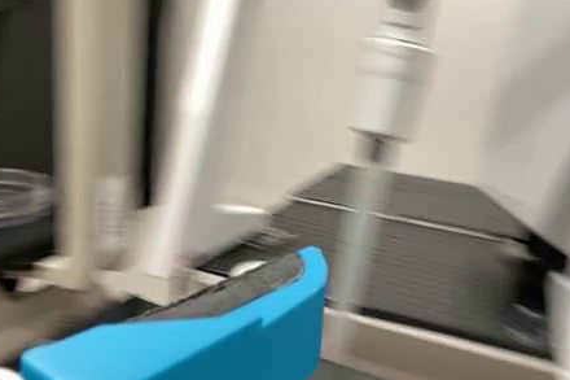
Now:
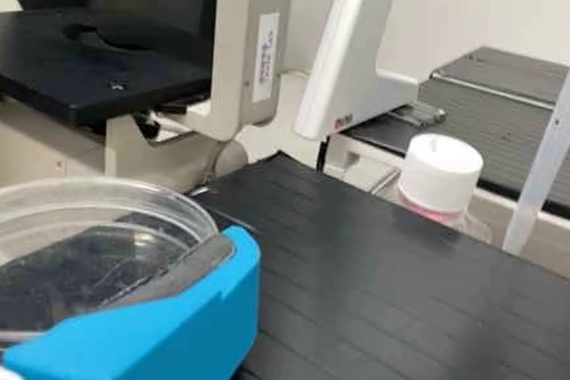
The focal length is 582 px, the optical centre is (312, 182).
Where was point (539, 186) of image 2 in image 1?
[346, 297]
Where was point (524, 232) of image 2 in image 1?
[341, 338]
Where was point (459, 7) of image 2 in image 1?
[318, 127]
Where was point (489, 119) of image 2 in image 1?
[329, 235]
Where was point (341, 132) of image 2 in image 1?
[194, 268]
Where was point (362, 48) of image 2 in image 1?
[198, 194]
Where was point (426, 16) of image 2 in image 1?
[292, 136]
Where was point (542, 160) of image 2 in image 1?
[345, 276]
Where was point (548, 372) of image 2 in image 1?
out of view
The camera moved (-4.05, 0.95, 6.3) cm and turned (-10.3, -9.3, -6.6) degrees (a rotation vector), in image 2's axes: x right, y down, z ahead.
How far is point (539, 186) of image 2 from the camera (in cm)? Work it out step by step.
Same point in image 1: (346, 297)
Lens distortion: small
Corrected for the turn = (346, 297) rotated by (10.3, 9.3, 6.6) degrees = (433, 201)
Parallax in x = 433 - 539 = -106 px
Pixels from centre = 433 - 312 = 121 px
Depth = (focal length * move right - pixels from centre * move ahead) / parallax = (582 * (-4.05) - 121 * 6.3) / (-106) = (-2357.1 - 762.3) / (-106) = -3119.4 / (-106) = 29.4 cm
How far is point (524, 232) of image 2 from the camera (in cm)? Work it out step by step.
Same point in image 1: (341, 338)
Lens distortion: small
Corrected for the turn = (341, 338) rotated by (10.3, 9.3, 6.6) degrees = (423, 239)
Parallax in x = 423 - 524 = -101 px
Pixels from centre = 423 - 312 = 111 px
Depth = (focal length * move right - pixels from centre * move ahead) / parallax = (582 * (-4.05) - 111 * 6.3) / (-101) = (-2357.1 - 699.3) / (-101) = -3056.4 / (-101) = 30.3 cm
